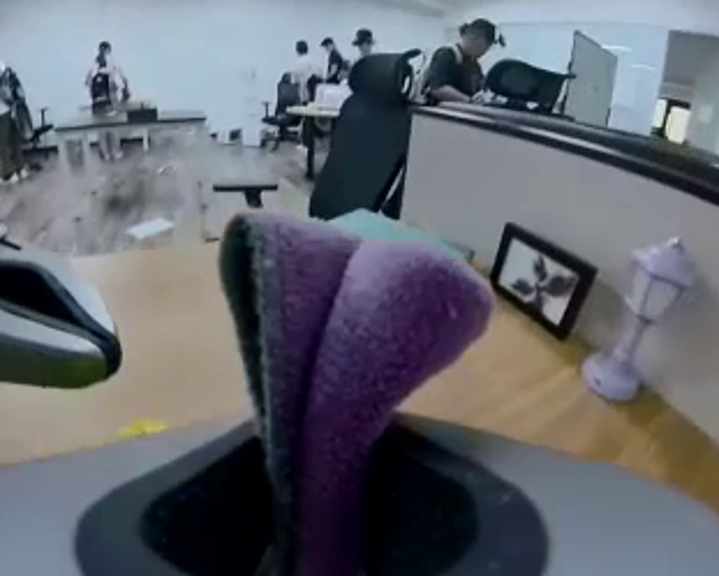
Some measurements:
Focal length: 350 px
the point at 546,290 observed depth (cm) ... 47.6
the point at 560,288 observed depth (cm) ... 45.5
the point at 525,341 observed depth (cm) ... 46.2
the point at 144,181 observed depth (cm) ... 315.8
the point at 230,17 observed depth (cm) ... 399.8
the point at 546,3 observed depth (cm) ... 368.7
